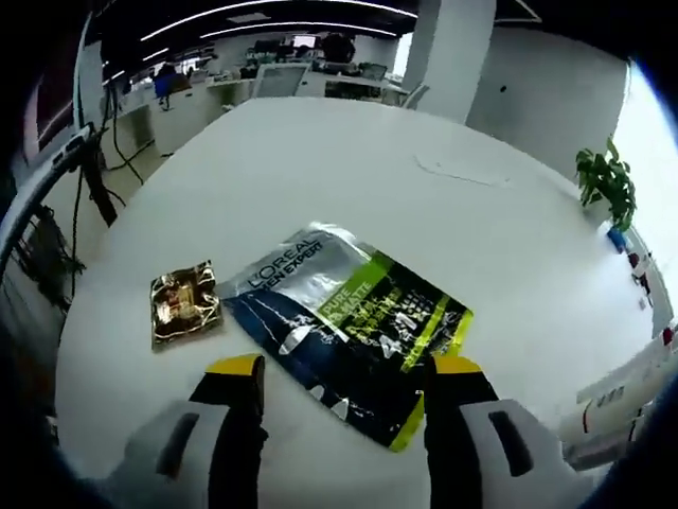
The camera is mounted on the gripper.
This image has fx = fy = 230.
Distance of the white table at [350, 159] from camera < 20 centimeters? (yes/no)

No

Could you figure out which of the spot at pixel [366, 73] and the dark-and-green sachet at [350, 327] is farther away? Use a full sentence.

Depth comparison of the spot at pixel [366, 73] and the dark-and-green sachet at [350, 327]: the farther is the spot at pixel [366, 73].

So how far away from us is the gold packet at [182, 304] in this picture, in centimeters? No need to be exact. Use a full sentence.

The camera sees the gold packet at [182, 304] at a depth of 13 centimeters.

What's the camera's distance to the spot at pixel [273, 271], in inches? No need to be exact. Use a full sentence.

Looking through the camera, the spot at pixel [273, 271] is about 6 inches away.

